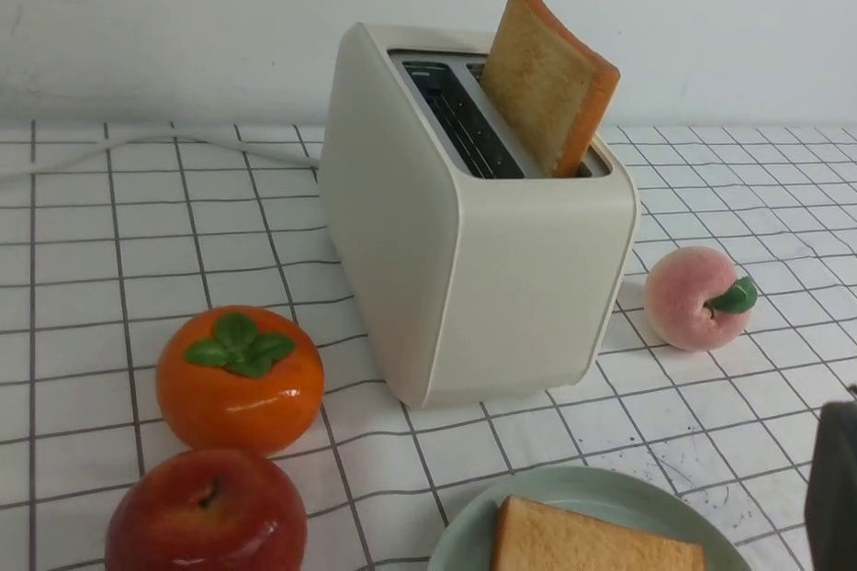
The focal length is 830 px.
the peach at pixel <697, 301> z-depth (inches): 22
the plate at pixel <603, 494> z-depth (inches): 18
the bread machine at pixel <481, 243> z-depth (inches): 16
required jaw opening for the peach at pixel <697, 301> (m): 0.08
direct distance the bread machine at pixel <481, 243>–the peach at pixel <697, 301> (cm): 22
